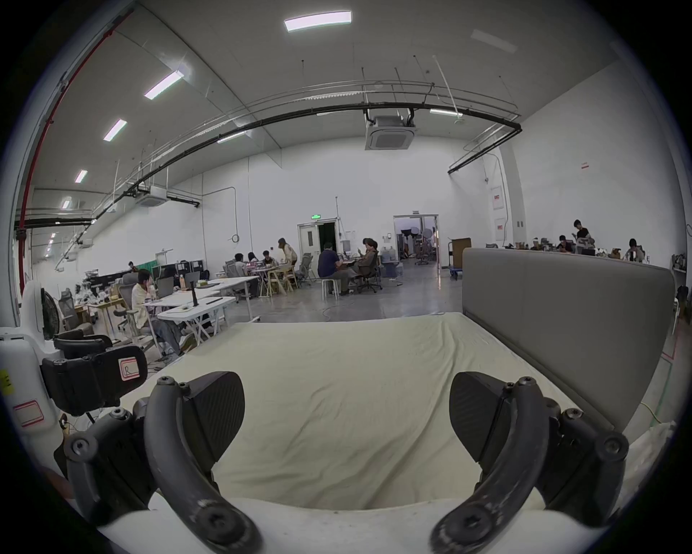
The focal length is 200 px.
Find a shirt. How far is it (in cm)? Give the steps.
Location: (328, 260)
Opposite edges: (324, 277), (330, 249)
Size in pixels = sqrt((330 - 324)^2 + (277 - 249)^2) = 29 px
True size: about 60.1 cm
Depth = focal length * true size / size in pixels = 200 * 60.1 / 29 = 414.5 cm
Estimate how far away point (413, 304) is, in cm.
362.3
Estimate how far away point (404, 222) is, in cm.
727.8
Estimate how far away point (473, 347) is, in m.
0.930
